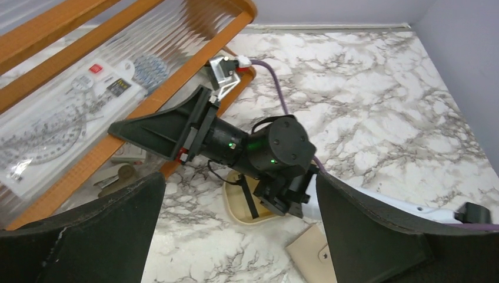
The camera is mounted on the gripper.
the tan card holder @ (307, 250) left or right of hand ... Right.
the tan card holder distance to camera ... 18 in.
